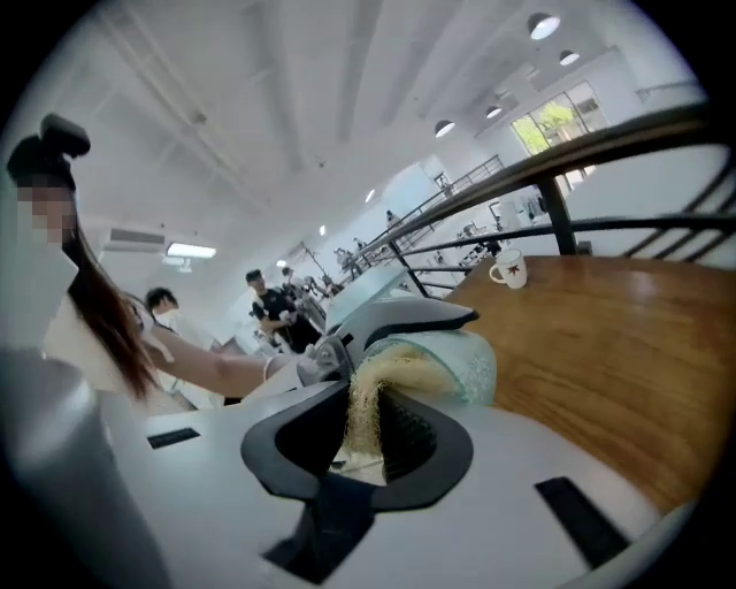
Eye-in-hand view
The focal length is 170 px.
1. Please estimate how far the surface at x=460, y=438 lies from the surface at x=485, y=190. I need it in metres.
Straight line: 0.782 meters.
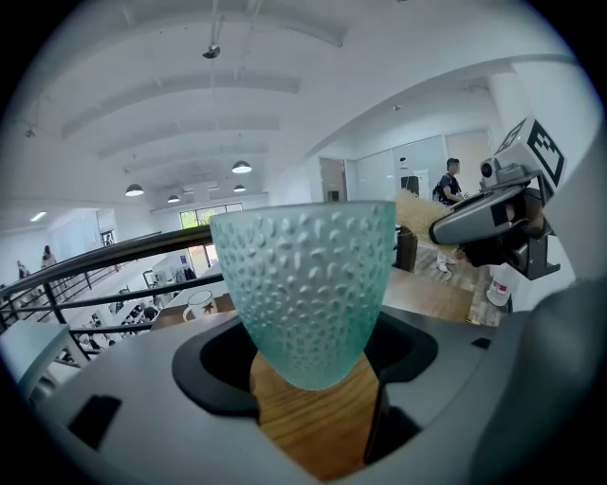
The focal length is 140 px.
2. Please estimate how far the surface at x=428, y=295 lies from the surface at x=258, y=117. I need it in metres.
Straight line: 4.474 meters.
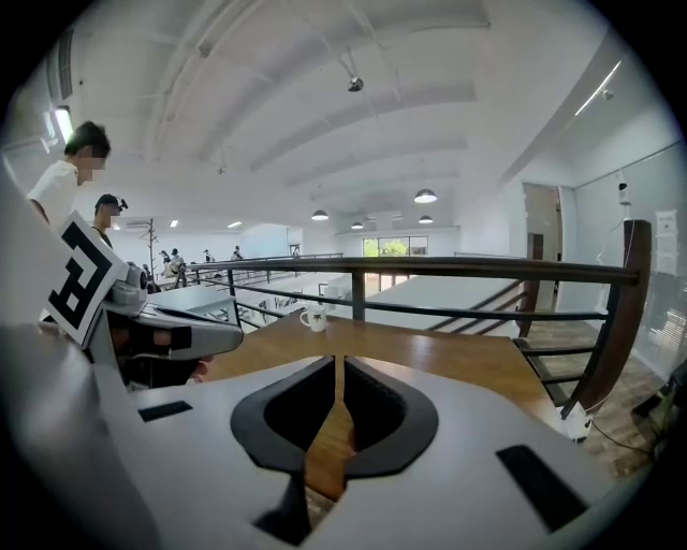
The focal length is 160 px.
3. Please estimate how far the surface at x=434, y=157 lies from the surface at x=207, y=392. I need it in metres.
Straight line: 4.929 meters.
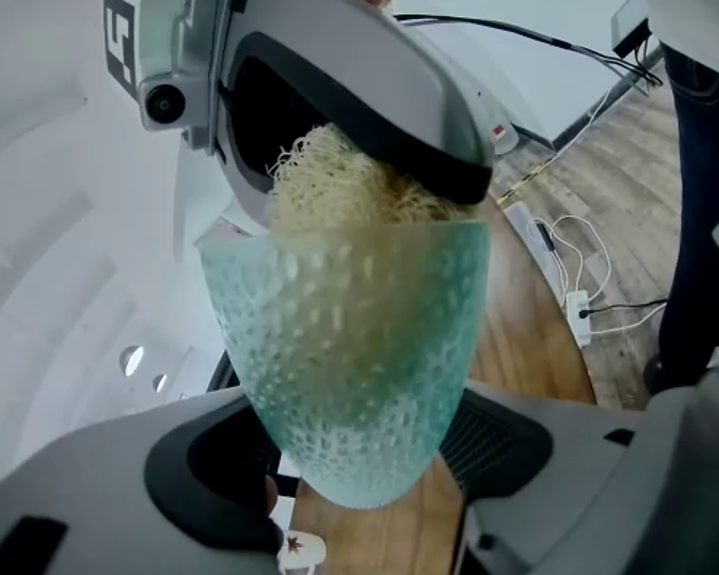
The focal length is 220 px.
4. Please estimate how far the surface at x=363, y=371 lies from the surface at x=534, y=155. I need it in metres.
Straight line: 2.402 meters.
